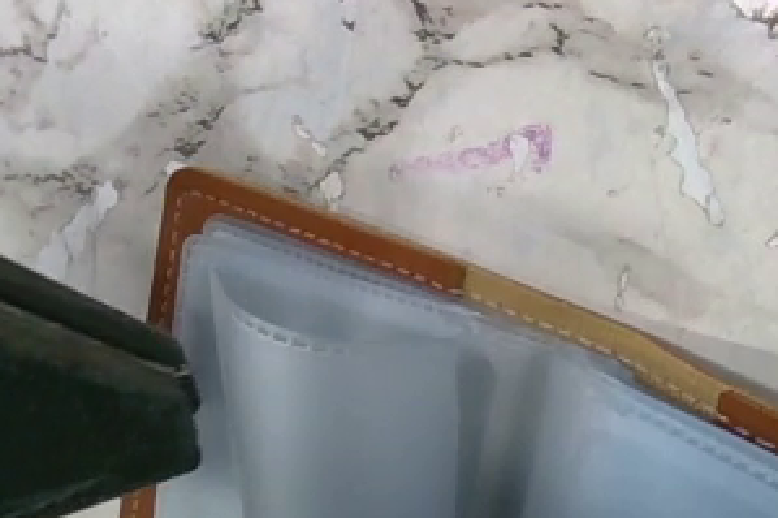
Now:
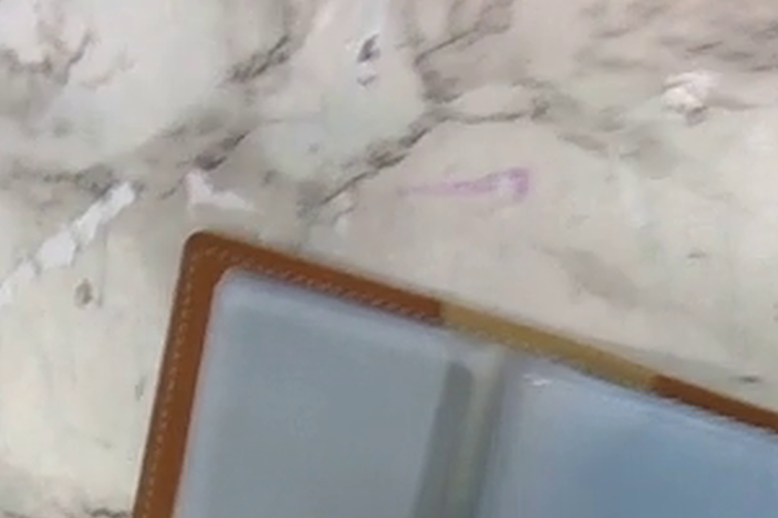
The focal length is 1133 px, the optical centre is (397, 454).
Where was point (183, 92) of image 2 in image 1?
[157, 62]
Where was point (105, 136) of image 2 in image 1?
[86, 125]
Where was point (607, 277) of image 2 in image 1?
[661, 271]
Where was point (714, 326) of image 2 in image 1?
out of view
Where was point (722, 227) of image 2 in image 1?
out of view
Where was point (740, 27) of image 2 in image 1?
out of view
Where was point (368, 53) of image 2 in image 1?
out of view
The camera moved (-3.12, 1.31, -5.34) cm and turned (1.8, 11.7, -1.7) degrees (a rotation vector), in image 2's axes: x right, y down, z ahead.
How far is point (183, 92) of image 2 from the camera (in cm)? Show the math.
Same point in image 1: (157, 62)
Lens distortion: small
Corrected for the turn = (157, 62) rotated by (-1.8, -11.7, 1.7) degrees = (-83, 66)
Disparity in x = -83 - 183 = -266 px
Pixels from centre = -83 - 397 = -480 px
Depth = (focal length * move right - pixels from centre * move ahead) / disparity = (1133 * (-3.12) - (-480) * (-5.34)) / (-266) = (-3534.96 - 2563.2) / (-266) = -6098.16 / (-266) = 22.9 cm
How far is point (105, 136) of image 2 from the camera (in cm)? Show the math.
Same point in image 1: (86, 125)
Lens distortion: small
Corrected for the turn = (86, 125) rotated by (-1.8, -11.7, 1.7) degrees = (-167, 125)
Disparity in x = -167 - 105 = -272 px
Pixels from centre = -167 - 397 = -564 px
Depth = (focal length * move right - pixels from centre * move ahead) / disparity = (1133 * (-3.12) - (-564) * (-5.34)) / (-272) = (-3534.96 - 3011.76) / (-272) = -6546.72 / (-272) = 24.1 cm
